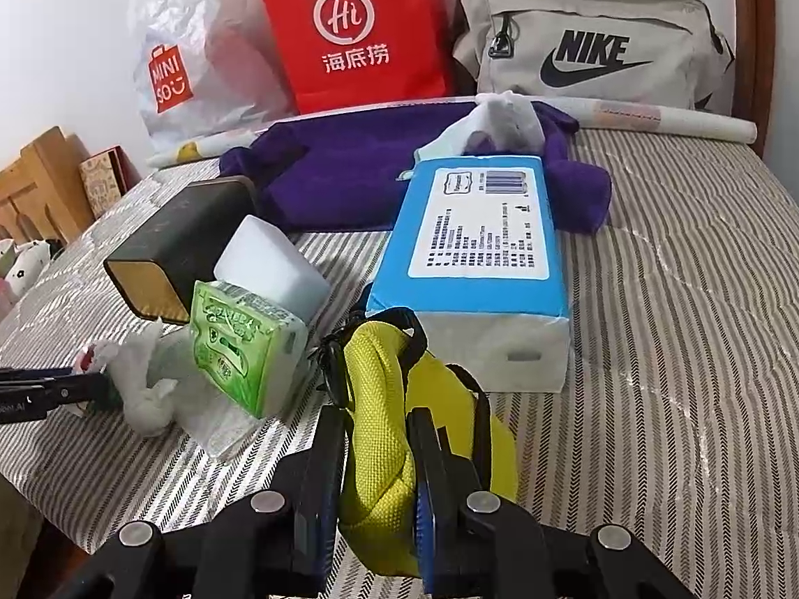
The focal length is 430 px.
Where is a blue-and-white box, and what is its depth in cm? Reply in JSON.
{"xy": [472, 259], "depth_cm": 19.3}
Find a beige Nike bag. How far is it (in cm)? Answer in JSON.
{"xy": [539, 38], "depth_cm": 40.7}
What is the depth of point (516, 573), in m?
0.057
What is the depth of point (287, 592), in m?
0.064
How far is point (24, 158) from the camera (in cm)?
77.7
